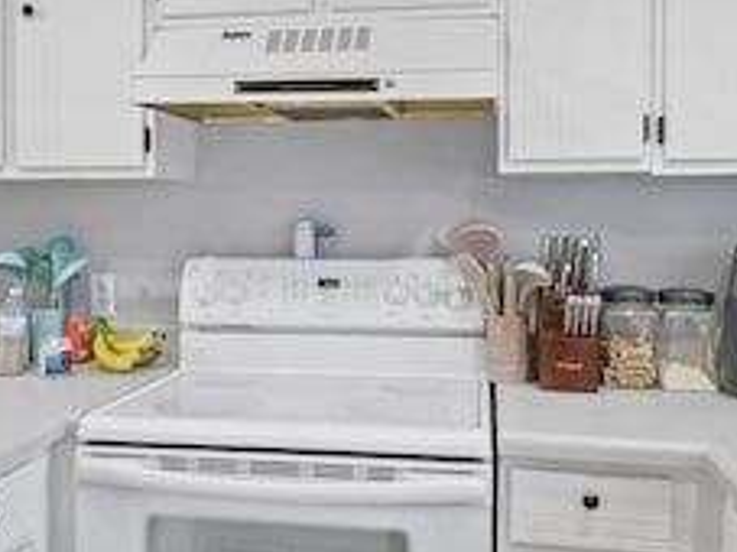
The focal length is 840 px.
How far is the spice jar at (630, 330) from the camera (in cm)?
201.4
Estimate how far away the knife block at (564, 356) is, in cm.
189.7
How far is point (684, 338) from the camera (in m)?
2.037
